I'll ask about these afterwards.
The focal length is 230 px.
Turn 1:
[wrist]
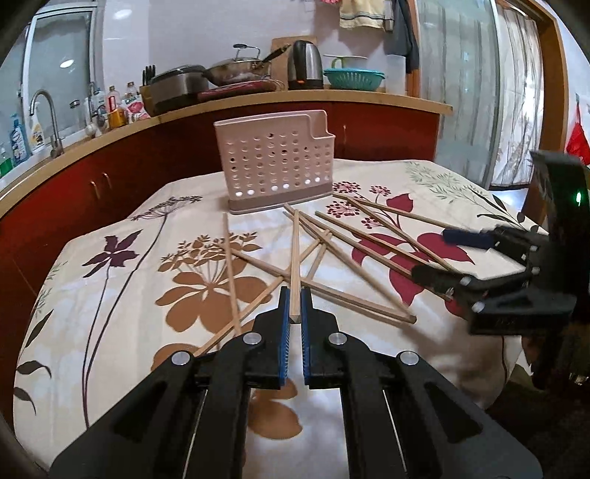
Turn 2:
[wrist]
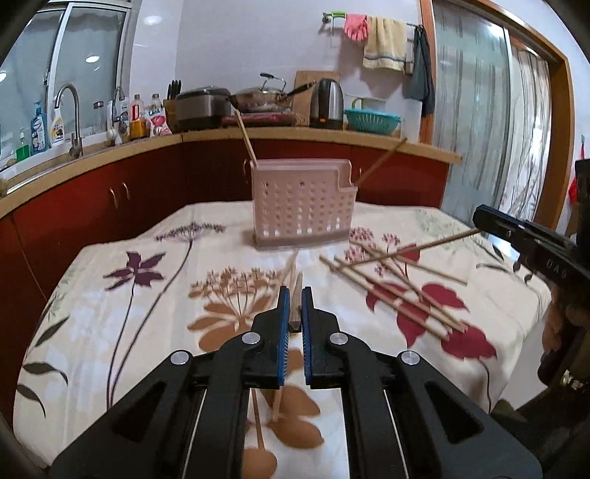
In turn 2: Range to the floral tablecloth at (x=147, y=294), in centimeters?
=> Estimated at 27.7 centimeters.
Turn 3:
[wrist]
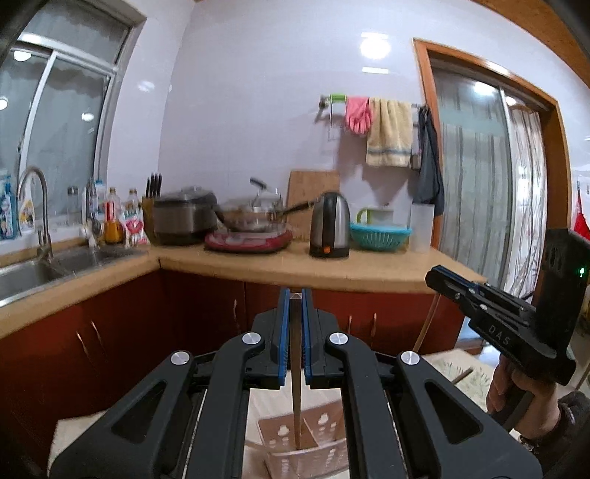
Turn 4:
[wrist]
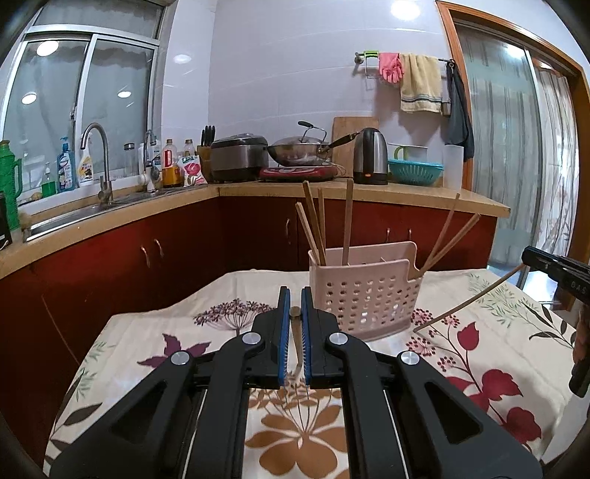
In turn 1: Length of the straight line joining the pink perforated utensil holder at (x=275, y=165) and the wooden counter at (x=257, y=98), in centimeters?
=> Best guess: 50.0 centimeters.
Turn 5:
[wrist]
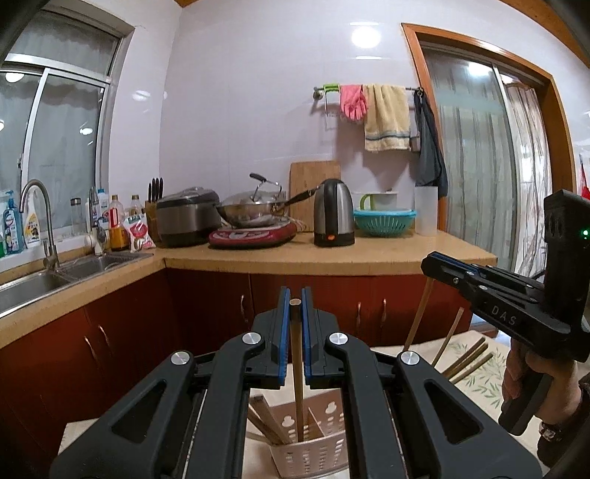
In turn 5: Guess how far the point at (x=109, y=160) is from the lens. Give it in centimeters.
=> Approximately 91.6 centimeters.
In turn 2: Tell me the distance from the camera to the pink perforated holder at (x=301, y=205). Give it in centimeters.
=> I'd say 37.2 centimeters.
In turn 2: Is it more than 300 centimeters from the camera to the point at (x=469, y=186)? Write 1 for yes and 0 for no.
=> 0
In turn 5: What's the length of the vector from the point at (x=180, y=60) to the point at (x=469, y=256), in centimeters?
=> Around 207.8 centimeters.
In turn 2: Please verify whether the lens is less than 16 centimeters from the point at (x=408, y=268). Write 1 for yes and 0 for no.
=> 0
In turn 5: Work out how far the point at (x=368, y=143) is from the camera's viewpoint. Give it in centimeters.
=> About 98.9 centimeters from the camera.
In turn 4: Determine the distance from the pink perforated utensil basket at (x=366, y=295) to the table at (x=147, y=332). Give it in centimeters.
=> I get 39.0 centimeters.
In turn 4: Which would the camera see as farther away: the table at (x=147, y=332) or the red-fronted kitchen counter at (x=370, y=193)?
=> The red-fronted kitchen counter is the farther one.
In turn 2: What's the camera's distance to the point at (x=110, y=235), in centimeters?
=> It's 57.0 centimeters away.
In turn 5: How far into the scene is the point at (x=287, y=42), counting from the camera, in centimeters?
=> Roughly 101.0 centimeters.
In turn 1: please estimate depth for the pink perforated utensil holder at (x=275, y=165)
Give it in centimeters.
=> Roughly 33.0 centimeters.
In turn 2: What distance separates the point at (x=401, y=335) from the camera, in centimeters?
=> About 24.1 centimeters from the camera.
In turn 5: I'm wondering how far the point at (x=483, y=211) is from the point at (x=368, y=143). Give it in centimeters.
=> approx 97.2 centimeters
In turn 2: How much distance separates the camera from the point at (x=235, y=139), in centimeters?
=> Around 80.9 centimeters.
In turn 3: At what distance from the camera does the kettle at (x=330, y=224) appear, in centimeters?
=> That's 74.6 centimeters.
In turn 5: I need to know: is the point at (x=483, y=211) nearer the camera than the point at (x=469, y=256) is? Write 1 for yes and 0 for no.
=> 0
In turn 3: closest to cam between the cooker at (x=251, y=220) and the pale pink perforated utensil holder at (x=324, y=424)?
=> The pale pink perforated utensil holder, by the look of it.
